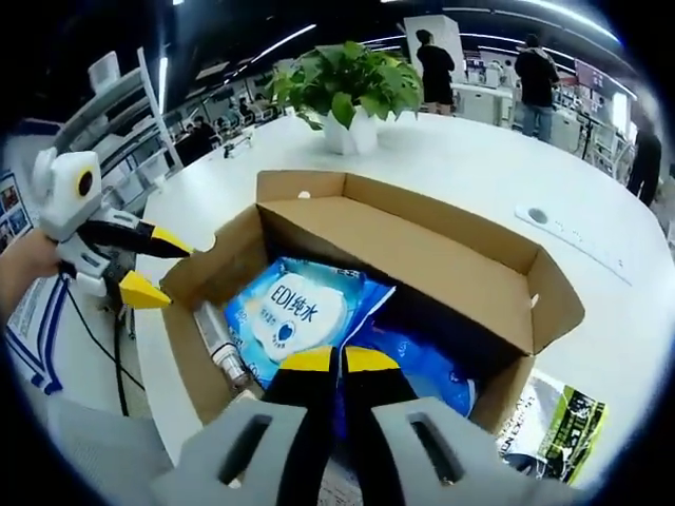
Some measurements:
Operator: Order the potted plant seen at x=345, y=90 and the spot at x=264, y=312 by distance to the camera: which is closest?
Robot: spot at x=264, y=312
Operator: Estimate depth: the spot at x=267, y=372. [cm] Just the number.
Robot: 14.4
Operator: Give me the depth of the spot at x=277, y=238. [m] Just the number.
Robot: 0.250
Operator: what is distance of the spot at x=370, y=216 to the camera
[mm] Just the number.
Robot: 270
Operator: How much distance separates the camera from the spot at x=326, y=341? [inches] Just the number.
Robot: 5.4
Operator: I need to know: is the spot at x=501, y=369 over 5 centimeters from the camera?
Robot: Yes.
